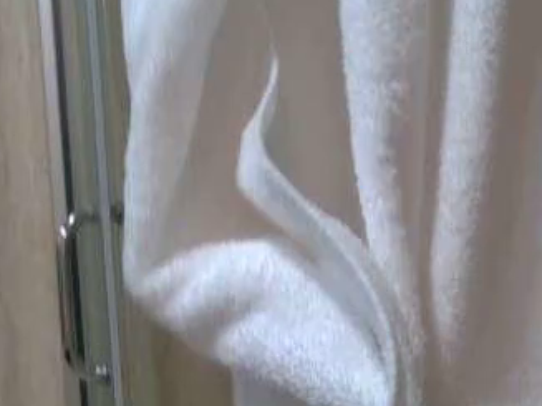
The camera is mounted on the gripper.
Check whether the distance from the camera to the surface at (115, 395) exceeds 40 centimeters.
Yes.

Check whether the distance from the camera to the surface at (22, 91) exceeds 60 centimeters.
Yes.

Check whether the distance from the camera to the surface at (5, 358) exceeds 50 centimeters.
Yes.

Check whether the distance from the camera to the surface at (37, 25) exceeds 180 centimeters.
No.

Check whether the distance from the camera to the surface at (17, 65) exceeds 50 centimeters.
Yes.

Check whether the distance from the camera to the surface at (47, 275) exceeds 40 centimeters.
Yes.

